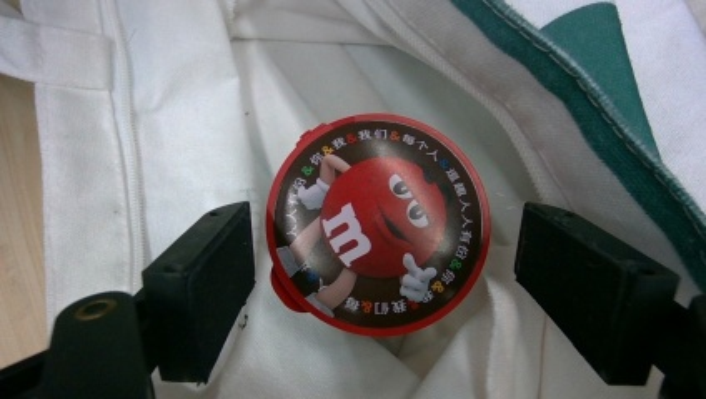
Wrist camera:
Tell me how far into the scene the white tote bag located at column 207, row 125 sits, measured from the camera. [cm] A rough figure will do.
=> 17 cm
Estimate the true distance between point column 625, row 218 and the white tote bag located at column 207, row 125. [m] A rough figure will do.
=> 0.16 m
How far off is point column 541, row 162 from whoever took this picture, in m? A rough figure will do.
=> 0.10 m
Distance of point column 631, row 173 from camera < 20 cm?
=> yes
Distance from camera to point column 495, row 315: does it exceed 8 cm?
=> yes
